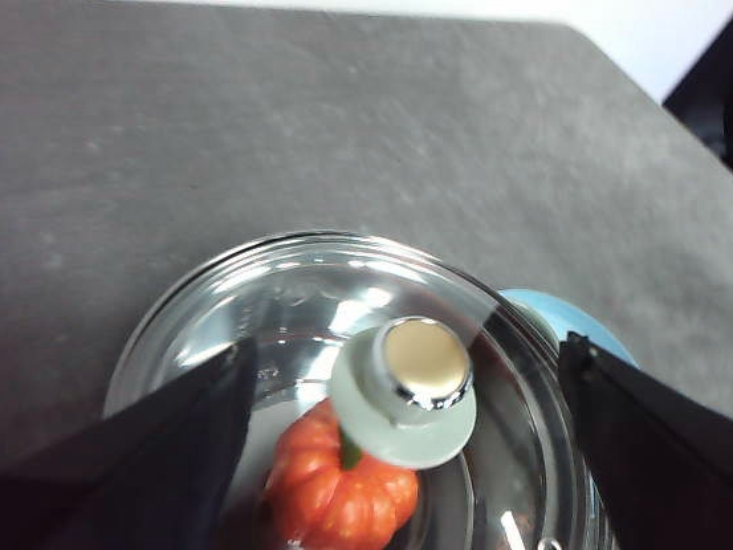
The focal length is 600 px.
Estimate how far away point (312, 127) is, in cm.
64.0
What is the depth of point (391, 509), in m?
0.296
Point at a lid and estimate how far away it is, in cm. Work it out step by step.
Pixel: (375, 363)
Edges: (380, 327), (434, 466)
Size in the image = √((434 − 380)² + (466 − 327)²) = 149 px
Actual size ≈ 6.1 cm
Distance from the camera = focal length × actual size / size in the image = 600 × 6.1 / 149 = 24.6 cm
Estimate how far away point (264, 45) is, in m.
0.705
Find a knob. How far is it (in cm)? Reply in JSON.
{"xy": [408, 391], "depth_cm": 24.1}
